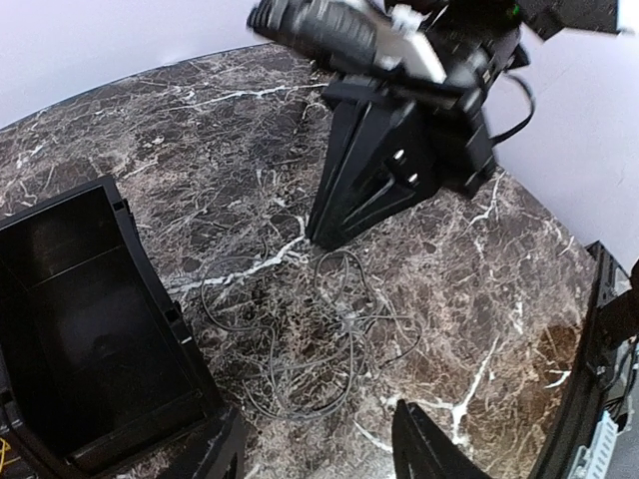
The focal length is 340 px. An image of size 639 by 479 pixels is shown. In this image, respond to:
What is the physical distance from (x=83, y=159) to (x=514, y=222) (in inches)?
22.28

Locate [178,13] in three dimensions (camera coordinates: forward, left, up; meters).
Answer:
(0.429, 0.209, 0.358)

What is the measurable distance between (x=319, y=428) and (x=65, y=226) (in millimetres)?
243

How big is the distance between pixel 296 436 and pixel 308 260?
15.5 cm

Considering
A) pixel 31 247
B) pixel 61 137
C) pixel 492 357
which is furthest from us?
pixel 61 137

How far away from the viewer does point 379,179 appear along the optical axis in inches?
7.61

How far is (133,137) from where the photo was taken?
35.4cm

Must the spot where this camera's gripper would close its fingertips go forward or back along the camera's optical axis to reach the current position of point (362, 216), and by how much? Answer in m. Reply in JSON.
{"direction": "forward", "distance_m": 0.099}

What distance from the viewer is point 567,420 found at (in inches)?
10.61

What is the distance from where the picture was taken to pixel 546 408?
0.275 metres

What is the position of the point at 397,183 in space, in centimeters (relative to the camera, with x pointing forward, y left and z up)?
(19.2, -5.0, 3.3)

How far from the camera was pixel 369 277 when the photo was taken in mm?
320

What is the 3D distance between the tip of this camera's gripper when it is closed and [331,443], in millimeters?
165

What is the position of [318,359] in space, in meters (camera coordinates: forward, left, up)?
(0.262, -0.005, -0.095)

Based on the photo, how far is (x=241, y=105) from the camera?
43.1 cm

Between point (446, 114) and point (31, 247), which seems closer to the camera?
point (446, 114)

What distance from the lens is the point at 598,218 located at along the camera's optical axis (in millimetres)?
480

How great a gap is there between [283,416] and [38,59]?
0.518m

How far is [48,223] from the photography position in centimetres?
19.6

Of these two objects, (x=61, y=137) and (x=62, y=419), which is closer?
(x=62, y=419)

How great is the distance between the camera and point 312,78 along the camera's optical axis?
522mm

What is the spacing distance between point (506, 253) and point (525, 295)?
6.1cm

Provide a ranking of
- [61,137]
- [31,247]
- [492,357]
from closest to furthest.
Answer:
[31,247] < [492,357] < [61,137]

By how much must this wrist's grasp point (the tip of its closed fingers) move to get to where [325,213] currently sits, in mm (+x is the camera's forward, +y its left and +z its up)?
(88, -5, 69)

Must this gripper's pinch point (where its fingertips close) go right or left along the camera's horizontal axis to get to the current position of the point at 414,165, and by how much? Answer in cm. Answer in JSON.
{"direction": "right", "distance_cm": 5.4}

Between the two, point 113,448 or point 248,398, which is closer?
point 113,448

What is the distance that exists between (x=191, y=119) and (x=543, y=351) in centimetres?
50.7
